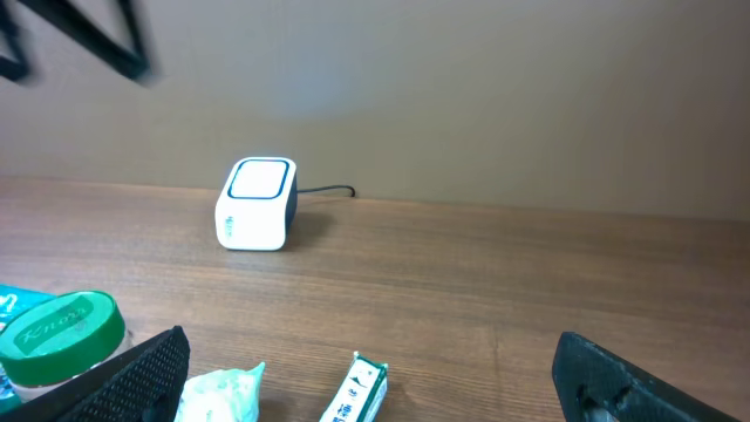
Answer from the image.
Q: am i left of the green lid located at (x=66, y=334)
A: no
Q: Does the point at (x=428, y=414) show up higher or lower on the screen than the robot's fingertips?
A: lower
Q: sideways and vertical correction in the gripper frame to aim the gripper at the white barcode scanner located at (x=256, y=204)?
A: left: 14.8 centimetres; down: 12.2 centimetres
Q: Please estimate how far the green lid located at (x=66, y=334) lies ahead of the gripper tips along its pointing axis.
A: around 11.3 centimetres
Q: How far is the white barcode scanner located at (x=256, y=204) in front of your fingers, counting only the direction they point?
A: around 36.6 centimetres
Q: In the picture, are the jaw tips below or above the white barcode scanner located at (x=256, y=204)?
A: below
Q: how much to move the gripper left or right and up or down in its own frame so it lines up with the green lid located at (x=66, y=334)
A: left: 19.7 centimetres; down: 10.2 centimetres
